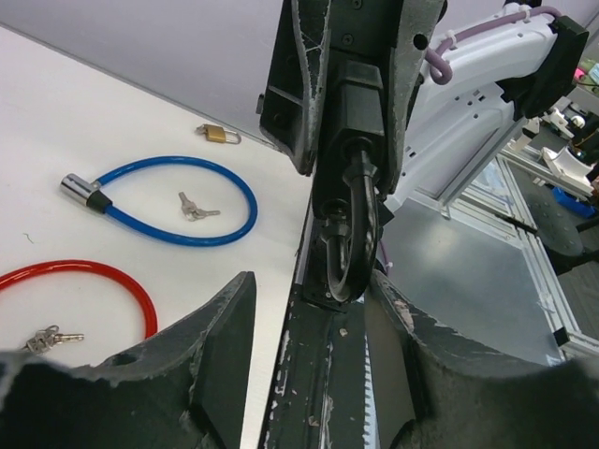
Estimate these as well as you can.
### Depth reading at pixel 401,128, in m?
0.169 m

### hey which is further back, pixel 439,88 or pixel 476,159
Pixel 476,159

### Say the depth of pixel 146,164. Answer in m.
0.598 m

### What's the 3D distance pixel 476,159 to pixel 146,164, in m?
0.616 m

### i need the depth for pixel 560,227
Answer in m.
1.378 m

### which one is more distant pixel 56,251 or pixel 464,366
Pixel 56,251

